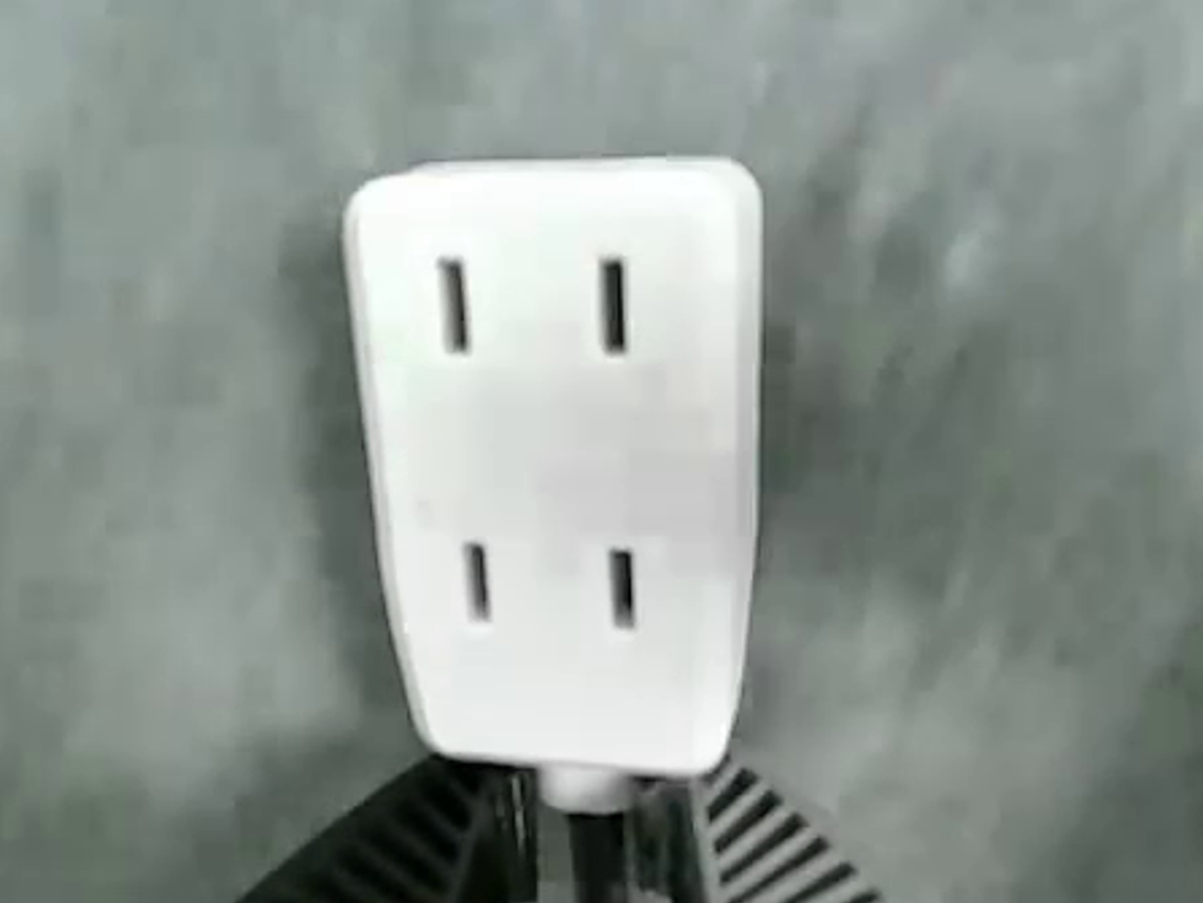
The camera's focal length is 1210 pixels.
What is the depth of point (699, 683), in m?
0.10
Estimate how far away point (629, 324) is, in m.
0.09
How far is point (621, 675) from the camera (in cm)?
10.6
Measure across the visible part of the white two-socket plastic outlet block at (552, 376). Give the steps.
True size ≈ 5.2 cm
Edges: (552, 163), (552, 764)
Apparent size = 764 - 163 = 601 px
